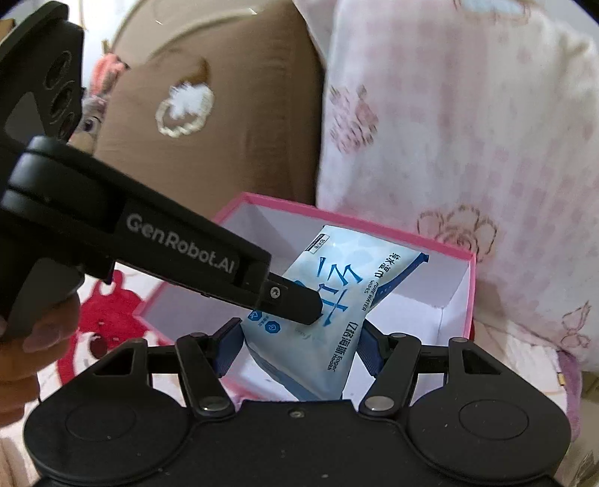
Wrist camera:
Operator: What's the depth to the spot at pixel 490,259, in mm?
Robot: 253
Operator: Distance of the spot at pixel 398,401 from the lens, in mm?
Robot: 57
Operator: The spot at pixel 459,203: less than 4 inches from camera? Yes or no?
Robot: No.
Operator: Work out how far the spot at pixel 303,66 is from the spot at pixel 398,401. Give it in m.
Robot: 0.347
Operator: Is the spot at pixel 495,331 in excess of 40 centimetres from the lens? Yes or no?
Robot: No.
